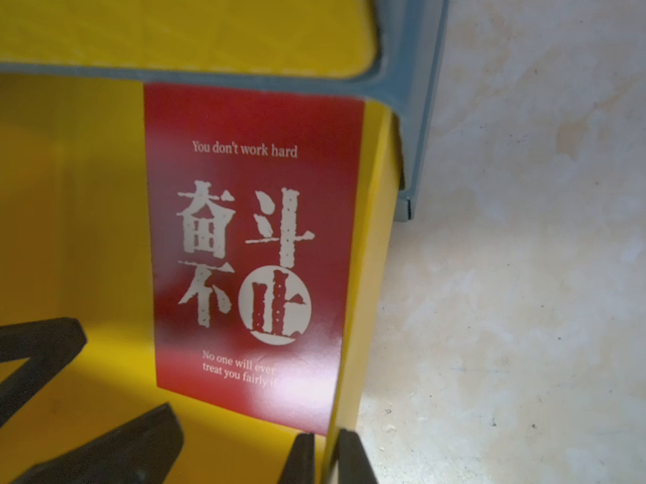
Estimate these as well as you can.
From the camera's viewpoint, is the point at 538,169 closer in than the point at 311,371? Answer yes or no.
No
Distance between the point at 48,213 and the point at 390,324 please
Approx. 19.7 cm
How distant is the point at 637,343 from the point at 539,269?
Approx. 5.8 cm
What's the distance to the point at 622,129 from the camera position?
Approx. 17.0 cm
